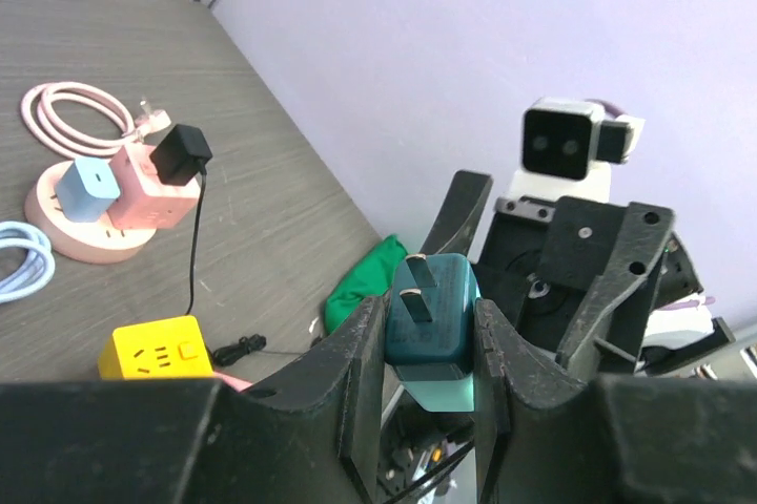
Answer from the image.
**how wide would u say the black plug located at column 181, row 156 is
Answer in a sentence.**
I'd say 5.3 cm.

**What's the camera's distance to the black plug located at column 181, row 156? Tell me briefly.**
Looks like 40.4 cm.

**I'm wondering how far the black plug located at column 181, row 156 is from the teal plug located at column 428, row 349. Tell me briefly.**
Estimated: 37.0 cm.

